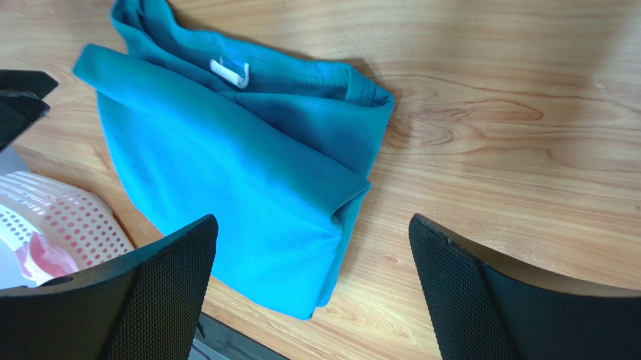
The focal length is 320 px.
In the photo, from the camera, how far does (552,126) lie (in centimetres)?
13.5

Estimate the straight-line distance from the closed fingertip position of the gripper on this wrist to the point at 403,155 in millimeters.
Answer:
65

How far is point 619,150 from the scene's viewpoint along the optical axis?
0.128 meters

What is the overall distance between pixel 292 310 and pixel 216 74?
0.176m

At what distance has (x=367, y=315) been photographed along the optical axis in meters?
0.286

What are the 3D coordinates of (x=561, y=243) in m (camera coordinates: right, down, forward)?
(0.123, 0.033, 0.160)

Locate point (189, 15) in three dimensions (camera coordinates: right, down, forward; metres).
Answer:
(-0.080, -0.103, 0.202)

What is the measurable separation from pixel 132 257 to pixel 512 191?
0.165 meters

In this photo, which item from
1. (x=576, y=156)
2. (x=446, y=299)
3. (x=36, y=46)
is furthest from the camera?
(x=36, y=46)

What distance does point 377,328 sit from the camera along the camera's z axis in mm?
288

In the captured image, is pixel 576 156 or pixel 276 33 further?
pixel 276 33

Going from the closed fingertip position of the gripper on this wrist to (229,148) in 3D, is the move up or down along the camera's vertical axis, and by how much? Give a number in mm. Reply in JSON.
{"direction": "up", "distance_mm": 33}

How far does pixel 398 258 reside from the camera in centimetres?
22.5

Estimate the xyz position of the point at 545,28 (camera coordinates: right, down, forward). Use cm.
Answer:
(8.5, -5.6, 11.9)

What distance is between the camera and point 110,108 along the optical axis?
24.5 centimetres

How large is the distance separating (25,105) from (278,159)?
14.9cm

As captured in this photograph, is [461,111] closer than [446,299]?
No

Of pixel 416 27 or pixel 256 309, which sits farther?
pixel 256 309

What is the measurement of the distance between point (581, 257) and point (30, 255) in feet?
1.717

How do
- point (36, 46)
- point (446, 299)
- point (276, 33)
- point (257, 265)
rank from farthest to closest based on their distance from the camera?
point (36, 46), point (257, 265), point (276, 33), point (446, 299)

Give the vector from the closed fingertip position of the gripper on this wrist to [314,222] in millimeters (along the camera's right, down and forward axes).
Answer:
(0, 5, 14)

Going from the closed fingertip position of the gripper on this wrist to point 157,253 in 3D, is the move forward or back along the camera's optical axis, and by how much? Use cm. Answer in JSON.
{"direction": "back", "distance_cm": 5.4}

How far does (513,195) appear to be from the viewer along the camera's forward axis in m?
0.160

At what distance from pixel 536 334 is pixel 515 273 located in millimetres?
18

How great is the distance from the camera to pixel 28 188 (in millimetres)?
482

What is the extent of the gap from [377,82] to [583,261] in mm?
137

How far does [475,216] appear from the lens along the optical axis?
0.177 m
